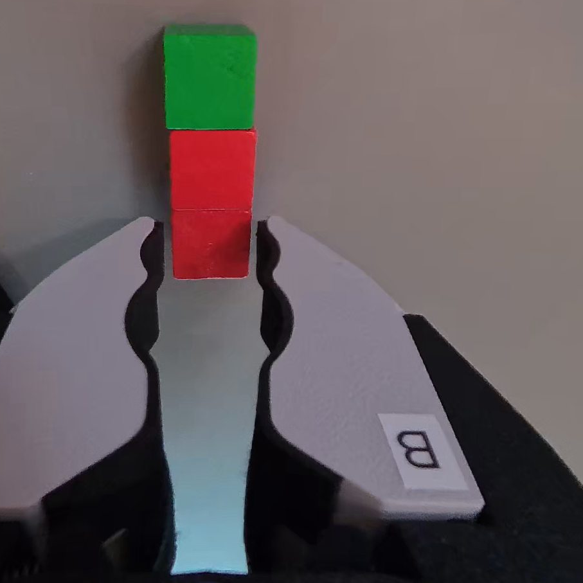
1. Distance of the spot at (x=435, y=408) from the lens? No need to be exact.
about 8 cm
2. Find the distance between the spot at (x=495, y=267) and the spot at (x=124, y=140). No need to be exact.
about 13 cm
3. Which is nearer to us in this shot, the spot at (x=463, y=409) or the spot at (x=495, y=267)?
the spot at (x=463, y=409)
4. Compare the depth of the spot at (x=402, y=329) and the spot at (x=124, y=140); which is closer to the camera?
the spot at (x=402, y=329)
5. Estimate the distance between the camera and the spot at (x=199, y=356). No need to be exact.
about 18 cm
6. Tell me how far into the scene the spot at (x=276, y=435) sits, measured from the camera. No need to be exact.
about 7 cm
